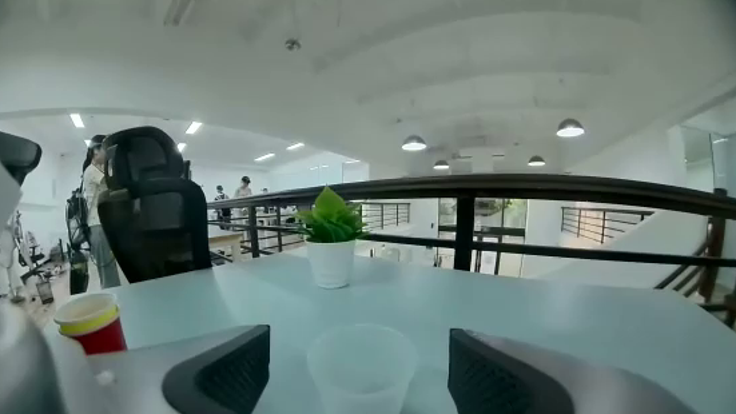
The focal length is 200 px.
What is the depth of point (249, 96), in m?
2.422
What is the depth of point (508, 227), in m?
5.393
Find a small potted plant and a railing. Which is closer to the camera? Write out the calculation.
Small potted plant: pixel (333, 230), depth ≈ 38.5 cm
Railing: pixel (529, 187), depth ≈ 50.3 cm
Comparison: 38.5 < 50.3
Answer: small potted plant
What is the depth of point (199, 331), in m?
0.233
